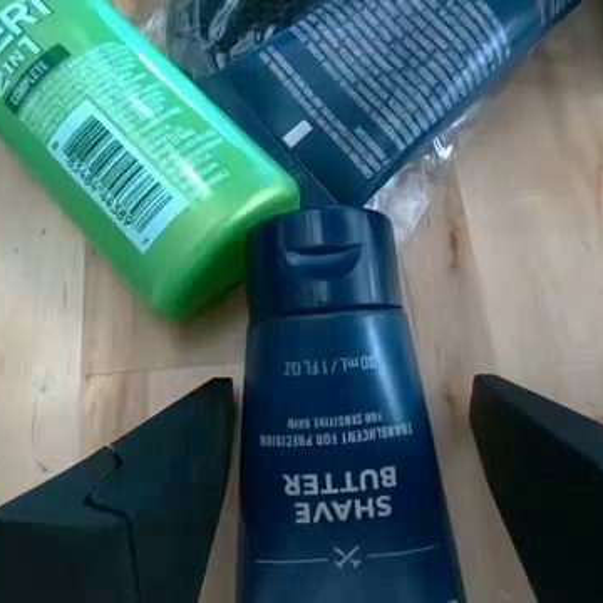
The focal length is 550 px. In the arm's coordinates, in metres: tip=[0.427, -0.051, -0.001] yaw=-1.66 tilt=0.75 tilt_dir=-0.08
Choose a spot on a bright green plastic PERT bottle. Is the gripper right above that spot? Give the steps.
Bright green plastic PERT bottle: pixel (159, 176)
Going straight down, the gripper lands at: (363, 394)
Offset right in the image ≈ -0.038 m
Offset up in the image ≈ 0.036 m
Image right, in the arm's axes = (cos(yaw), sin(yaw)) = (cos(-1.66), sin(-1.66)) = (-0.089, -0.996)
Image up, in the arm's axes = (-sin(yaw), cos(yaw)) = (0.996, -0.089)
Move = offset right × image right + offset up × image up = -0.038 × (-0.089, -0.996) + 0.036 × (0.996, -0.089) = (0.039, 0.035) m
New position = tip + move = (0.427, -0.051) + (0.039, 0.035) = (0.466, -0.016) m
Length of the move = √(0.039² + 0.035²) = 0.052 m
Lined up (within 0.02 m)? 0.052 ≥ 0.02, so no
